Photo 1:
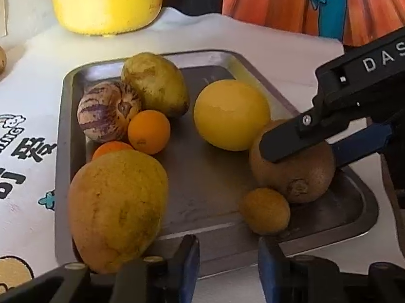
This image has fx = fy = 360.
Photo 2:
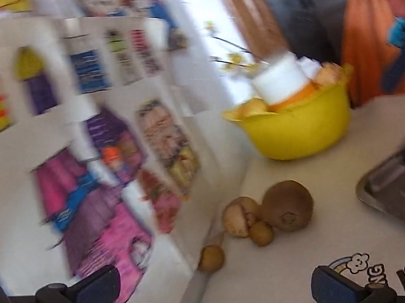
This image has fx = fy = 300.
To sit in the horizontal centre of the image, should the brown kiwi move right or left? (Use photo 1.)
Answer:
left
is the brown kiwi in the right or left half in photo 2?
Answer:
right
